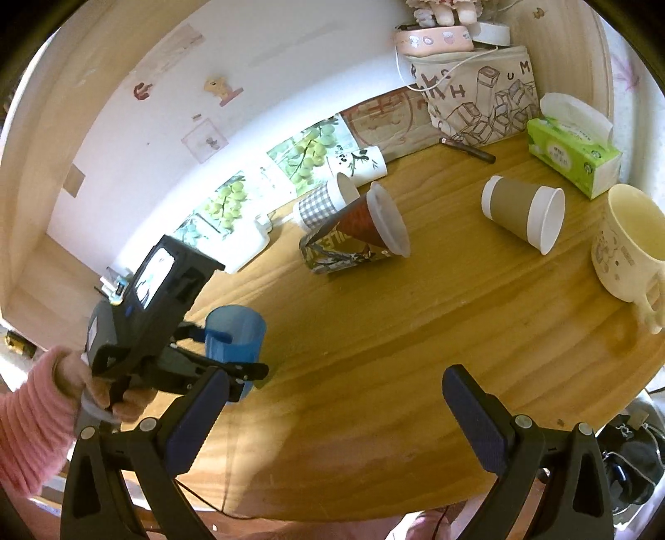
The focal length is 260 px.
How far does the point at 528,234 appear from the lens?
19.2 centimetres

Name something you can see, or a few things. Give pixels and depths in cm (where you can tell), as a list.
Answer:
- brown-sleeved cup (523, 216): 18.7 cm
- checked cup (324, 202): 32.6 cm
- table (415, 332): 24.1 cm
- patterned paper cup (353, 236): 25.6 cm
- cream mug (624, 245)
- green tissue box (573, 153)

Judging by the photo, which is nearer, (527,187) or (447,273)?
(527,187)

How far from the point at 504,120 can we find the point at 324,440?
51.6cm

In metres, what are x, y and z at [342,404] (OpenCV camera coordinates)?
(0.006, 0.111, 0.238)

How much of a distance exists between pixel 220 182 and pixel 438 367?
1.641 feet

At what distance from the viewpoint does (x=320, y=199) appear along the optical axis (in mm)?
329

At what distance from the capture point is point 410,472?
0.572 feet

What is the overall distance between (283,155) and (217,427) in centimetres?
47.6

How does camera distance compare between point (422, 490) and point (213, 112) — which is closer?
point (422, 490)

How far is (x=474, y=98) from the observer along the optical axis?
0.252 meters

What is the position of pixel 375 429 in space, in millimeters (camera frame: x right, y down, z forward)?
(36, 125, 210)

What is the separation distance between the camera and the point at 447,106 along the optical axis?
0.954 ft

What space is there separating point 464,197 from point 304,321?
26.5 cm

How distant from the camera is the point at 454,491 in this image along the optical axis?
0.147 m

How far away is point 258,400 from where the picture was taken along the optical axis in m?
0.286

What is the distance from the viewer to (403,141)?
415mm

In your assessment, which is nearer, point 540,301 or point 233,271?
point 540,301
